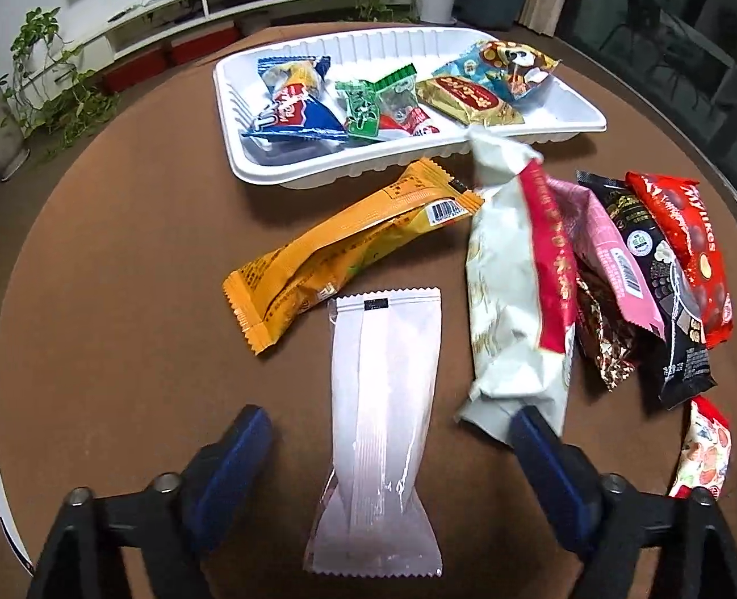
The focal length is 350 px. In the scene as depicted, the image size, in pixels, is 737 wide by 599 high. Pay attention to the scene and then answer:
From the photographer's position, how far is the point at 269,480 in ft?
0.386

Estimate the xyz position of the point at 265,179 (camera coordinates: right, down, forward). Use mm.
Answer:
(-47, -54, 147)

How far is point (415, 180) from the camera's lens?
14.6 centimetres

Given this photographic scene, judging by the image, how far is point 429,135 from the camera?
16.7 cm

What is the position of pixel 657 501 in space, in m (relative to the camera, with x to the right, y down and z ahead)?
(0.070, 0.049, 0.052)

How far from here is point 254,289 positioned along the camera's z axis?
0.141 meters

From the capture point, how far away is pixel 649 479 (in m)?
0.110

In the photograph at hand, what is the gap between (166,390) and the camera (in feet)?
0.438

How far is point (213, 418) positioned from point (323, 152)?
15.4cm

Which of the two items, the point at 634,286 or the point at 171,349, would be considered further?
the point at 171,349

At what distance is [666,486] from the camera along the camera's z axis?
10.5cm

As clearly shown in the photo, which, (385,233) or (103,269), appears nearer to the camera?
(385,233)

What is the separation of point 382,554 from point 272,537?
0.138 feet

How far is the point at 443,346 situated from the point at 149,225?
18.1 cm

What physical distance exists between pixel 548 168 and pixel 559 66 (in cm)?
26.6

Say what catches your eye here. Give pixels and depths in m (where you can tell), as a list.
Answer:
- orange bar (344, 248): 0.137 m
- cartoon bag (506, 69): 0.220 m
- white ribbed tray (577, 117)
- blue packet (293, 109): 0.172 m
- flat pale pink wrapper (381, 424): 0.125 m

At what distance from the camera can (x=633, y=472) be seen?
11.3 cm

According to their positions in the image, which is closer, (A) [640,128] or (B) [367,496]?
(B) [367,496]
